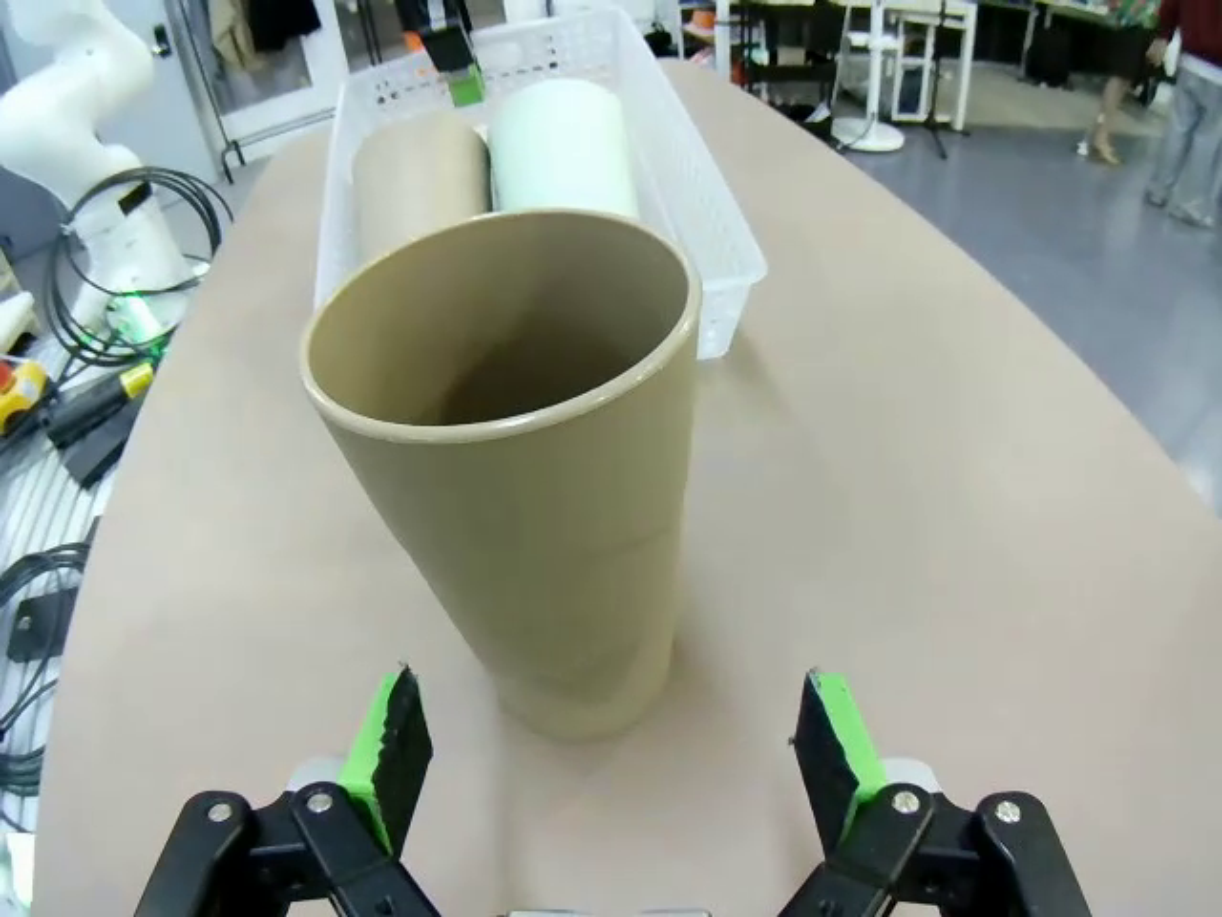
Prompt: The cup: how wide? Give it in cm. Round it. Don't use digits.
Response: Seven centimetres

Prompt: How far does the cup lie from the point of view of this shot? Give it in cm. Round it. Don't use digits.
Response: Twelve centimetres

